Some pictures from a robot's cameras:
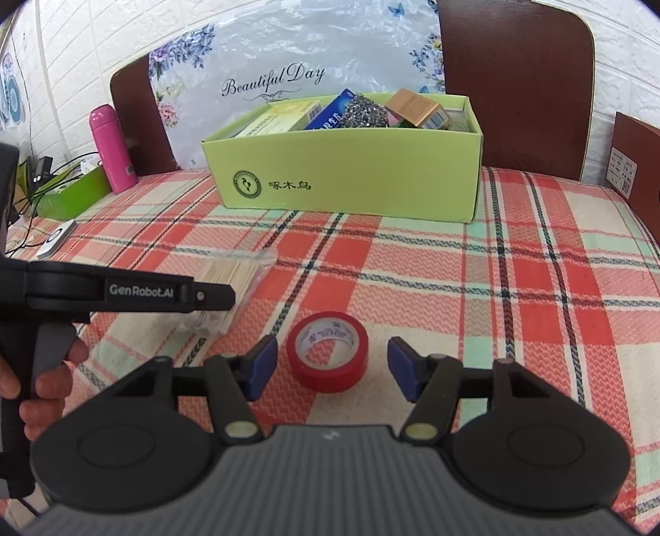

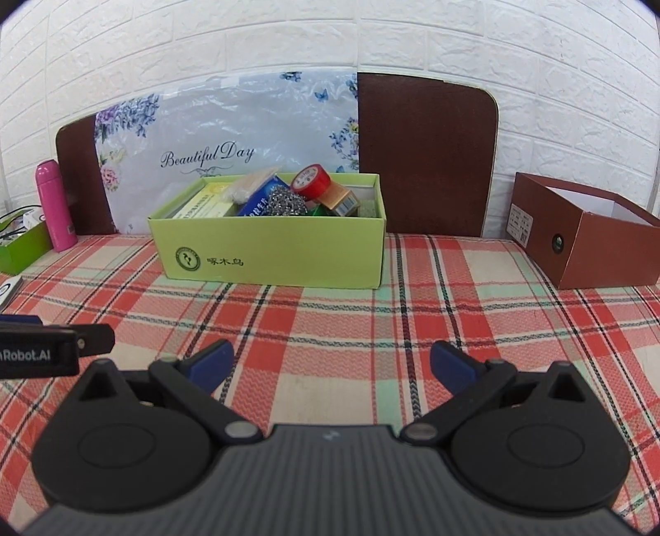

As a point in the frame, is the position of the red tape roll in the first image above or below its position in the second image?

below

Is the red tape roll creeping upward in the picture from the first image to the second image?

yes

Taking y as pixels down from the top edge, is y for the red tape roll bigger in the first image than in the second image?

yes

